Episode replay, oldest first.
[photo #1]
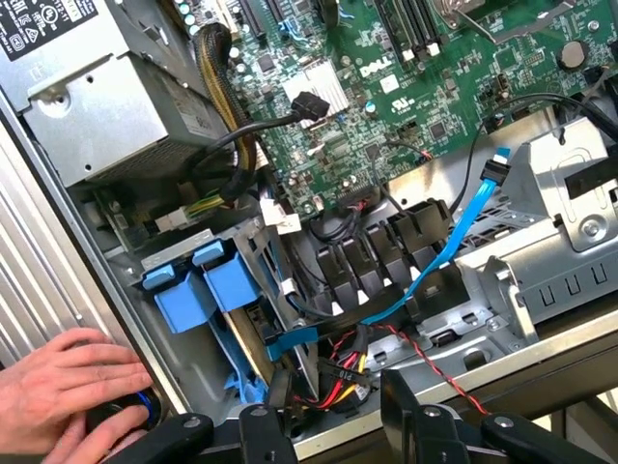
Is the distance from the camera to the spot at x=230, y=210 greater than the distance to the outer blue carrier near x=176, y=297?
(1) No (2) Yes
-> 2
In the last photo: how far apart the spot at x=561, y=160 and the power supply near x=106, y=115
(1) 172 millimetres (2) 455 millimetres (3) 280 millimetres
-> 3
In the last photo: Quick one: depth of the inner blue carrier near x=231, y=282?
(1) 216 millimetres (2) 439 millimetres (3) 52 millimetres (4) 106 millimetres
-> 1
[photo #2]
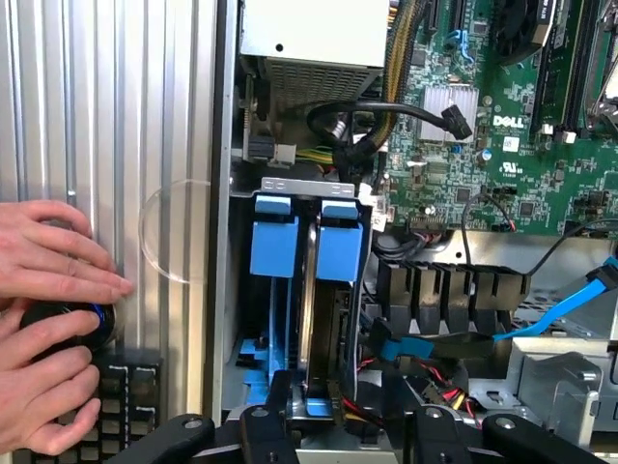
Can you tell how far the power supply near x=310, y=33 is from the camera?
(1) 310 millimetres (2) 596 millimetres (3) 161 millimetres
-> 3
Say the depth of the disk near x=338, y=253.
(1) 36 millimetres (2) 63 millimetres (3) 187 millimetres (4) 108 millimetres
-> 3
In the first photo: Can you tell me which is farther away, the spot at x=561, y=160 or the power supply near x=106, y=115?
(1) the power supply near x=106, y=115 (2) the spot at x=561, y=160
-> 2
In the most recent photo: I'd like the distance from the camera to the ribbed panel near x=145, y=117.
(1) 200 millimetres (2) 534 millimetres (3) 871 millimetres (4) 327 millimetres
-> 4
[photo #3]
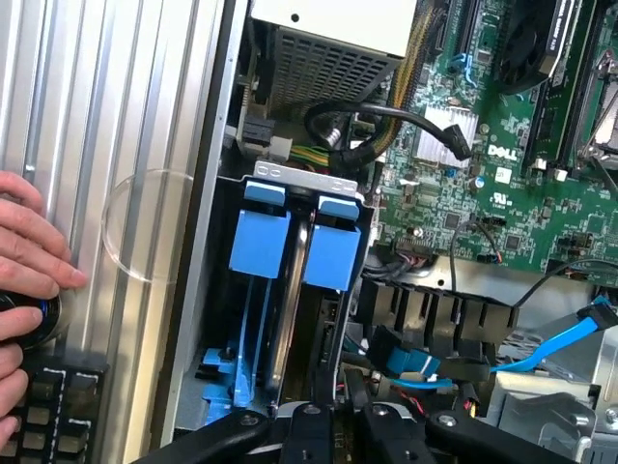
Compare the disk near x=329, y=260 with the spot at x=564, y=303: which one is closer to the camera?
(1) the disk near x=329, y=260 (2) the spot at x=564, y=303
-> 1
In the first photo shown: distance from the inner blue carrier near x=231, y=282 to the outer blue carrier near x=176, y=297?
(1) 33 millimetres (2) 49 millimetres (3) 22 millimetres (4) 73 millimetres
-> 1
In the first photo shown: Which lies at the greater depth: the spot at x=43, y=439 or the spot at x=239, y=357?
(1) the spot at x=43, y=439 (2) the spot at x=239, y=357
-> 1
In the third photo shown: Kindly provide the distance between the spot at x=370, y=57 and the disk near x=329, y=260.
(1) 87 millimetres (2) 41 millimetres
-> 1
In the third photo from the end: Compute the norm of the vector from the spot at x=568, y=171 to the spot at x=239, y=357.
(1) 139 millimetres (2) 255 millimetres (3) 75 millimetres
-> 2
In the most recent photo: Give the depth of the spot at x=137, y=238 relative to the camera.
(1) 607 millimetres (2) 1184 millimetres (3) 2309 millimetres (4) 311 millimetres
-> 4
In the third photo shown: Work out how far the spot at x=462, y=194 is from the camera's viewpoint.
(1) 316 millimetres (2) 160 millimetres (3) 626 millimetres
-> 1
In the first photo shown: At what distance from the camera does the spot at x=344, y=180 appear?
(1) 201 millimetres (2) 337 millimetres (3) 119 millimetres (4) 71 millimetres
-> 2
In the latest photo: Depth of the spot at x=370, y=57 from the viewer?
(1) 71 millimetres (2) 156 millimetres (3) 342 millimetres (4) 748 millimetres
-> 2
